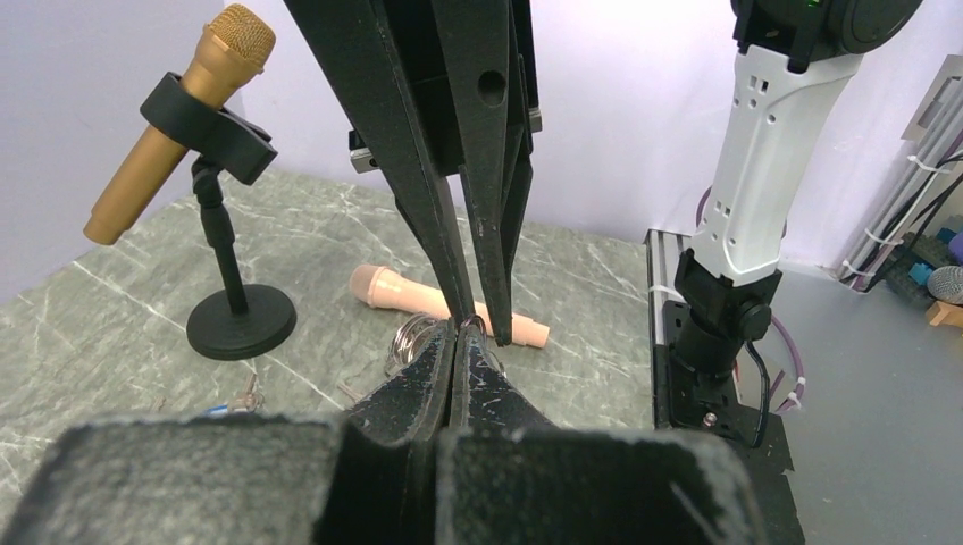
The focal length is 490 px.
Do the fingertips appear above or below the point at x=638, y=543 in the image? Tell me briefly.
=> In the image, the fingertips are above the point at x=638, y=543.
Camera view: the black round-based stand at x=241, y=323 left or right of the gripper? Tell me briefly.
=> To center on the black round-based stand at x=241, y=323, the arm must translate left.
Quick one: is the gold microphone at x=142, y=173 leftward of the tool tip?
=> yes
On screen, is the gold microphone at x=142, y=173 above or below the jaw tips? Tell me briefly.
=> The gold microphone at x=142, y=173 appears above the jaw tips in the picture.
